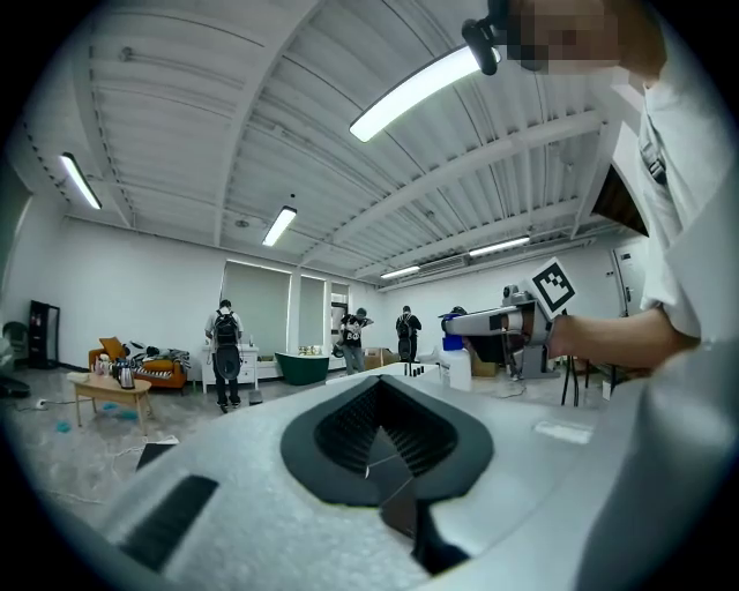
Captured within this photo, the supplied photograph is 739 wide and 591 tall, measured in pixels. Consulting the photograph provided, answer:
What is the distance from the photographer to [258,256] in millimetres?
3650

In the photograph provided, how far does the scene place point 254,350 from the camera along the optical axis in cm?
280.0

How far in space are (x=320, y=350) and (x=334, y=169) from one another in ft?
13.553

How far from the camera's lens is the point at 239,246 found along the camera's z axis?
3.104 metres

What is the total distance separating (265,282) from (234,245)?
1.089m

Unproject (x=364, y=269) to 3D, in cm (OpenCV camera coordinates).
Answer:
(-26.5, -72.1, 496.9)

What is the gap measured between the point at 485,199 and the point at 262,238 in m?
4.062

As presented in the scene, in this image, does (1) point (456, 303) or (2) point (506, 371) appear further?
(1) point (456, 303)

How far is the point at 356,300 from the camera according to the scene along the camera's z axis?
17.417ft

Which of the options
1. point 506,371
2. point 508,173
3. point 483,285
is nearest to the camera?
point 508,173

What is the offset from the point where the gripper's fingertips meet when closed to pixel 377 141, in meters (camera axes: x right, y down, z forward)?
(0.027, -1.593, 1.302)

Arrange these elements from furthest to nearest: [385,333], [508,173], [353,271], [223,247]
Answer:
[385,333]
[353,271]
[223,247]
[508,173]

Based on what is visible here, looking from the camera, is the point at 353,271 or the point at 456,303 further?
the point at 353,271

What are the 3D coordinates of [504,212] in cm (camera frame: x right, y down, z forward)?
(222.1, -139.1, 239.4)

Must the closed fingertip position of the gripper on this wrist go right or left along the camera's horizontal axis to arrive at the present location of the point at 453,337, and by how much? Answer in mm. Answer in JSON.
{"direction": "right", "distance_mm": 113}

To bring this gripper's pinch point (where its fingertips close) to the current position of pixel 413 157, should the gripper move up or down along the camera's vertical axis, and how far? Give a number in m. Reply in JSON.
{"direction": "up", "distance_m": 1.576}

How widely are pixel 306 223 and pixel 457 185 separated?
242.1 cm

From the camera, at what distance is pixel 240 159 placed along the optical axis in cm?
136.5

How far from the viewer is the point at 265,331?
141.07 inches

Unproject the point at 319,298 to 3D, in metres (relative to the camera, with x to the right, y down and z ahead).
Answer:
(-1.495, 0.110, 4.669)

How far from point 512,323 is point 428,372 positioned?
7.286 ft

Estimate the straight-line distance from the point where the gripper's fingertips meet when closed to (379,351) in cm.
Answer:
441.5

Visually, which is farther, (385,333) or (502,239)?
(385,333)

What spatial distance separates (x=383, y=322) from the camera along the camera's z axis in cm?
588.3

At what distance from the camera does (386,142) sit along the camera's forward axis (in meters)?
1.430

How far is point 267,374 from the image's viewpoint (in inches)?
127.83

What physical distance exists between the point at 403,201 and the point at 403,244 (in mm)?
1560
